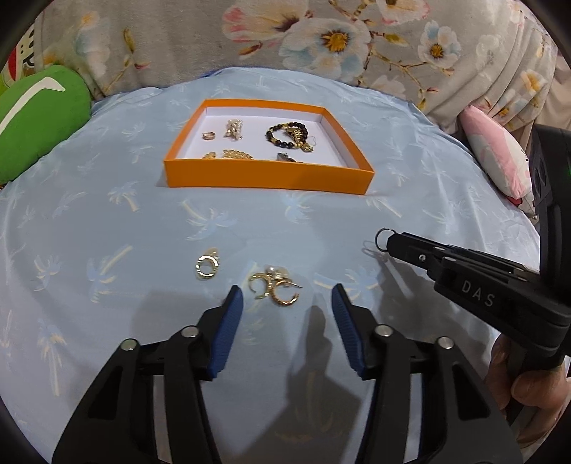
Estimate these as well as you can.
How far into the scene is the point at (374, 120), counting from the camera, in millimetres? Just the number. 399
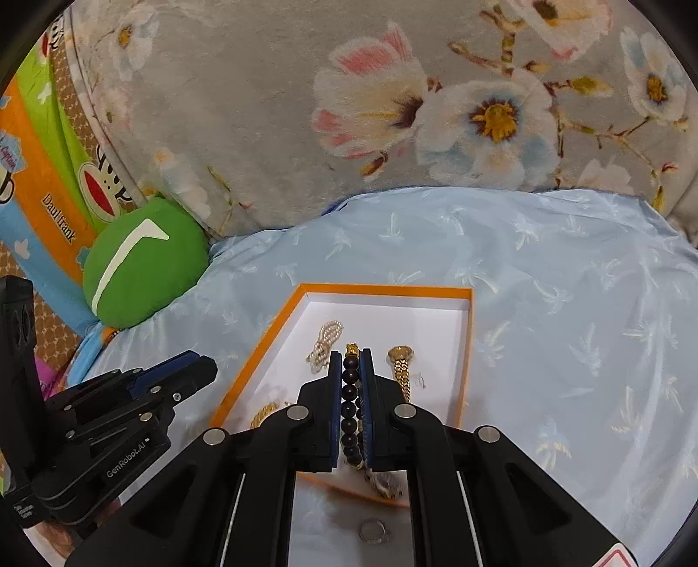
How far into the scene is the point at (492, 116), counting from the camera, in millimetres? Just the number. 264
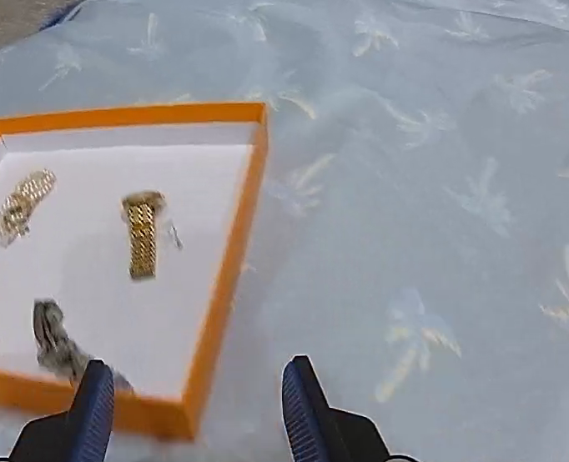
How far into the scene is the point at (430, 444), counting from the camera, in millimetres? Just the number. 179
